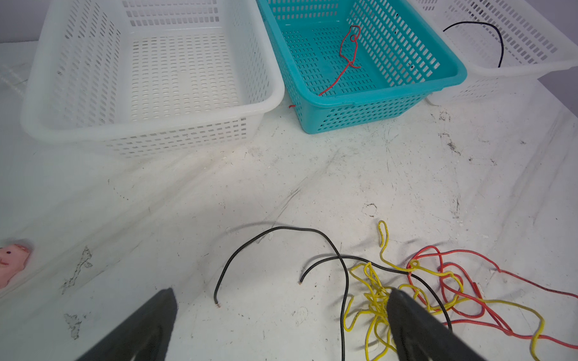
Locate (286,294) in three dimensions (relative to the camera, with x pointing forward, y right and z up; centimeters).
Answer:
(25.8, -0.3, -12.7)

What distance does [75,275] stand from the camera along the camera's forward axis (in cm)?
23.8

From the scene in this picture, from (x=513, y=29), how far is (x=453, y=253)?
47.3 cm

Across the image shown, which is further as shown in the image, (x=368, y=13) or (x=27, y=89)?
(x=368, y=13)

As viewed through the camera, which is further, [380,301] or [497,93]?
[497,93]

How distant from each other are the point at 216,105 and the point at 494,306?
478 millimetres

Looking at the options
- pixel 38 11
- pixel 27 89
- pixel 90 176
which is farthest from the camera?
pixel 38 11

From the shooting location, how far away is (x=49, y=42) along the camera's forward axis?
0.242 metres

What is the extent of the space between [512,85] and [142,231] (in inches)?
26.07

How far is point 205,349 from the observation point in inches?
8.89

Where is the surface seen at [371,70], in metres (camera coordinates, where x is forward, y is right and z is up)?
(0.453, 0.170, 0.213)

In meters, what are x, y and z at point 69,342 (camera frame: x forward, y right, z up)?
(0.213, -0.223, -0.155)

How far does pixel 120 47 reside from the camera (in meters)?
0.376

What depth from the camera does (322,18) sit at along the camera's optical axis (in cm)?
49.8

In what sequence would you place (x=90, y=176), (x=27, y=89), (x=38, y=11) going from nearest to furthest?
(x=27, y=89) < (x=90, y=176) < (x=38, y=11)

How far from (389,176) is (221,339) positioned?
31.0 centimetres

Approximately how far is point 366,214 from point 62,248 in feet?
1.271

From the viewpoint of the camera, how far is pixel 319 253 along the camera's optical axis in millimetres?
284

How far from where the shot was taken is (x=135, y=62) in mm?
379

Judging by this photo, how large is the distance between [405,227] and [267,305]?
217 mm

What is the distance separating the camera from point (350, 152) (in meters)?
0.360

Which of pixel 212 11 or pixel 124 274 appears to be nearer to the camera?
pixel 124 274

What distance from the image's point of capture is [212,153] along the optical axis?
328 mm
